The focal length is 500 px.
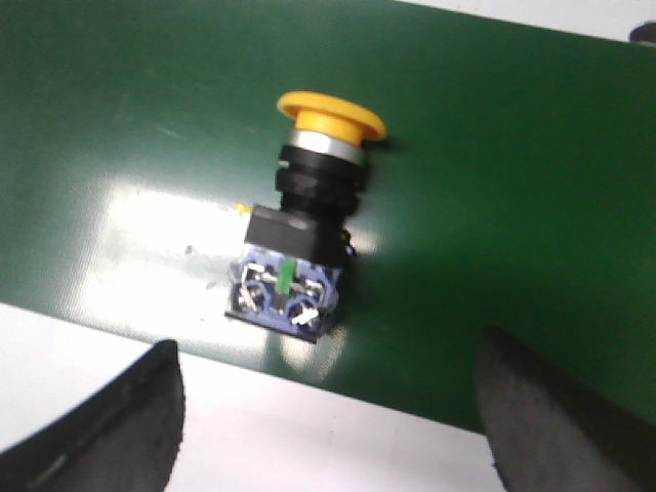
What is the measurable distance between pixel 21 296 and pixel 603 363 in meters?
0.217

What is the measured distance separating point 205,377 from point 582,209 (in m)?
0.191

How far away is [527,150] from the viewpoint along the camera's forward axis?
0.185 m

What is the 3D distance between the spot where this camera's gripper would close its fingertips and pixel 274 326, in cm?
4.6

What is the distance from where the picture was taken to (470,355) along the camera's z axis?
18.1 cm

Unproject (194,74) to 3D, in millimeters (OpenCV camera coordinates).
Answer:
(-53, -63, 196)

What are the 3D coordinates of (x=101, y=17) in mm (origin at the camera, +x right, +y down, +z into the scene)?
(-91, -86, 200)

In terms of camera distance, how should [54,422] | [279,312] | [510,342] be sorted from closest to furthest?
[54,422] < [510,342] < [279,312]

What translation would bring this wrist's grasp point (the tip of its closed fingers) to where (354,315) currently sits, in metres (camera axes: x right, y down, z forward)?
(0.008, -0.002, 0.068)

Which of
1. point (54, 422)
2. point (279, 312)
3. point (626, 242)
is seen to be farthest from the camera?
point (626, 242)

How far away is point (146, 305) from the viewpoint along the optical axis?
0.191m

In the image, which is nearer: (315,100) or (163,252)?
(315,100)

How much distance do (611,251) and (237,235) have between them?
0.136 metres

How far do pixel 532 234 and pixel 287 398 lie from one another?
14.5cm

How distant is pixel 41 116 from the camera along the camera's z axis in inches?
7.85

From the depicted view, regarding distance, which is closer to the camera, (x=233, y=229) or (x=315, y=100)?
(x=315, y=100)

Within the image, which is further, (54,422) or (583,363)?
(583,363)

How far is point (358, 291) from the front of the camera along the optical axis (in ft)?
0.609

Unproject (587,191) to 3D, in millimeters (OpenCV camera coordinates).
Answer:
(92, -16, 182)

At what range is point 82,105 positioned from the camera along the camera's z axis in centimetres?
19.8

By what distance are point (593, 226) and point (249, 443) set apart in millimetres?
188

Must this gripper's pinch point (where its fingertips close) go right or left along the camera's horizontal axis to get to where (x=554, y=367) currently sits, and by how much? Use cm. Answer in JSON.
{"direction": "right", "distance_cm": 4.1}

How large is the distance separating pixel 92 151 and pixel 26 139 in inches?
1.10

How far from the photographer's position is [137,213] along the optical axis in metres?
0.194

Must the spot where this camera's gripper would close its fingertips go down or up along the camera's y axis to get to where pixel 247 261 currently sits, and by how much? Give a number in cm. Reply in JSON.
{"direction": "up", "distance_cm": 2.3}

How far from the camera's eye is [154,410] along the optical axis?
0.096m

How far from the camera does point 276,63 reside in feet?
0.636
